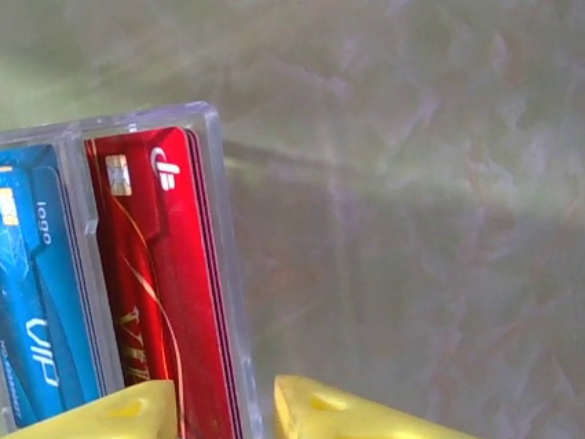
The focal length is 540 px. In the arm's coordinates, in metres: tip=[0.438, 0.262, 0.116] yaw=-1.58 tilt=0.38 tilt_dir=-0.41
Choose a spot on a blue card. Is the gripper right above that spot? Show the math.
Blue card: at (26, 291)
Where the gripper would land: (199, 329)
Offset right in the picture ≈ -0.047 m
Offset up in the picture ≈ 0.005 m
Picture right, in the arm's axes = (cos(yaw), sin(yaw)) = (cos(-1.58), sin(-1.58)) = (-0.009, -1.000)
Picture up, in the arm's axes = (-sin(yaw), cos(yaw)) = (1.000, -0.009)
Move = offset right × picture right + offset up × picture up = -0.047 × (-0.009, -1.000) + 0.005 × (1.000, -0.009) = (0.005, 0.047) m
New position = tip + move = (0.438, 0.262) + (0.005, 0.047) = (0.443, 0.309) m
Length of the move = √(0.005² + 0.047²) = 0.047 m
Lined up (within 0.02 m)? 0.047 ≥ 0.02, so no
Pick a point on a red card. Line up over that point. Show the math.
Red card: at (164, 277)
Where the gripper would land: (199, 329)
Offset right in the picture ≈ -0.008 m
Offset up in the picture ≈ 0.012 m
Picture right, in the arm's axes = (cos(yaw), sin(yaw)) = (cos(-1.58), sin(-1.58)) = (-0.009, -1.000)
Picture up, in the arm's axes = (-sin(yaw), cos(yaw)) = (1.000, -0.009)
Move = offset right × picture right + offset up × picture up = -0.008 × (-0.009, -1.000) + 0.012 × (1.000, -0.009) = (0.012, 0.008) m
New position = tip + move = (0.438, 0.262) + (0.012, 0.008) = (0.450, 0.270) m
Length of the move = √(0.012² + 0.008²) = 0.014 m
Lined up to begin with (within 0.02 m)? 0.014 < 0.02, so yes
